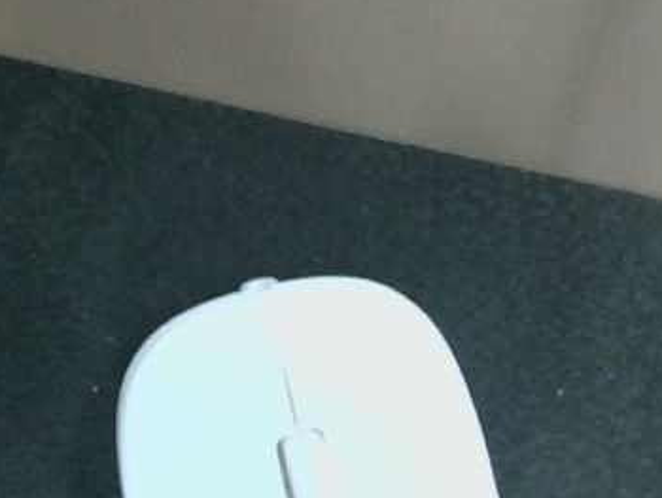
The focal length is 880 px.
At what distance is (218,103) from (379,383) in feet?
0.170

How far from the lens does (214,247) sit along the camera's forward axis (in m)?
0.149

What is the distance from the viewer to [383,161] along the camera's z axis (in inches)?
5.87

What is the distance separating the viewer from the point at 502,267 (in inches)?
6.19

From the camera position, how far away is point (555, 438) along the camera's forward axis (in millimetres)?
168

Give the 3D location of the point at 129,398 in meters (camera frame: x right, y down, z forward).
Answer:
(-0.030, 0.022, 0.129)

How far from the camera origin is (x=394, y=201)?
15.1 centimetres

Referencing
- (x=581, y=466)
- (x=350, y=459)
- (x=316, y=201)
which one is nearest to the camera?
(x=350, y=459)

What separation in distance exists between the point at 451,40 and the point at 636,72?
0.033m

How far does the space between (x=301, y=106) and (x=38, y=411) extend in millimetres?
70

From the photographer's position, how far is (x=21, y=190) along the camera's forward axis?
5.60 inches

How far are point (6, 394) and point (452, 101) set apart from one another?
3.62 inches

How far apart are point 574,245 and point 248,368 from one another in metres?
0.064

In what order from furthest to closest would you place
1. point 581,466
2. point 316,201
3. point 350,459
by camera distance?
point 581,466
point 316,201
point 350,459

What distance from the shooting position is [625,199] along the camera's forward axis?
6.16 inches

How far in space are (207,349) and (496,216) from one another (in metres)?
0.057

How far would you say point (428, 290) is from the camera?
0.157 metres

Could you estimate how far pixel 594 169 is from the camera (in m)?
0.155

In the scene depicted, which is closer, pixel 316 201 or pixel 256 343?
pixel 256 343

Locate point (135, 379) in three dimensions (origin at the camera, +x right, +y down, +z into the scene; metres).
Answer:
(-0.029, 0.019, 0.129)

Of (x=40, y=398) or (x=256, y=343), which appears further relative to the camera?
(x=40, y=398)

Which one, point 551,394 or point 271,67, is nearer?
point 271,67

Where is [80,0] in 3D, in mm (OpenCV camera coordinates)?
(-40, -40, 135)
